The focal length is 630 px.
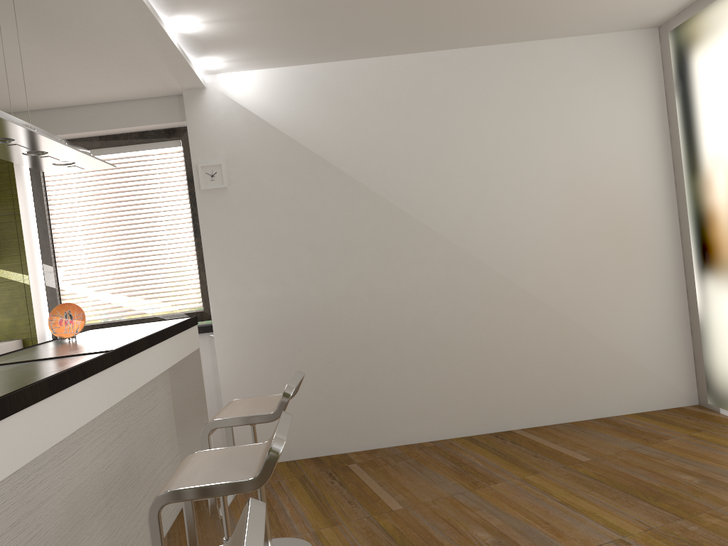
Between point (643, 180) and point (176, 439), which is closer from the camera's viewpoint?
point (176, 439)

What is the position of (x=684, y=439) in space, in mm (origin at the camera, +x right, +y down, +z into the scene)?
(1994, 1038, 3925)

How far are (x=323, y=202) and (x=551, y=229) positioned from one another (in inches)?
64.8

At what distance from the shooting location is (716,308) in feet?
13.9

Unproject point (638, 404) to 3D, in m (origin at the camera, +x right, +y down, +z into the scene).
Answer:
(2.00, 0.96, 4.59)

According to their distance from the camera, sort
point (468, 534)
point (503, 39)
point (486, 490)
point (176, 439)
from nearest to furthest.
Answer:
point (468, 534) < point (486, 490) < point (176, 439) < point (503, 39)

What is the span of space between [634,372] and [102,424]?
361 cm

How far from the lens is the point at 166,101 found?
176 inches

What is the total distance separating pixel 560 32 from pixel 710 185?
4.75ft

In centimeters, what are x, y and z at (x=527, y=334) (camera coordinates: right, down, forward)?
(118, 44, 454)

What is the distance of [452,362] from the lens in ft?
14.8

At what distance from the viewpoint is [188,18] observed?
338 cm

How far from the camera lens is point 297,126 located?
14.5ft

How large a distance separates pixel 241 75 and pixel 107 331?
1995 millimetres

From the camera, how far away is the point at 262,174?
14.5 feet

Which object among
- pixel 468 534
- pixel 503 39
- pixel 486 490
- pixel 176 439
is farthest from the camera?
pixel 503 39

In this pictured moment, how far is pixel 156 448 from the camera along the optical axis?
3.44 m

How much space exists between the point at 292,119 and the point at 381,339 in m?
1.67

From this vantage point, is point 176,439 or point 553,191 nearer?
point 176,439

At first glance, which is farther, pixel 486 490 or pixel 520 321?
pixel 520 321

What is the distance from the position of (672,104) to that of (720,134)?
0.62 metres

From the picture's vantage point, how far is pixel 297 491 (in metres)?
3.84

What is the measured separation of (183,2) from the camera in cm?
317
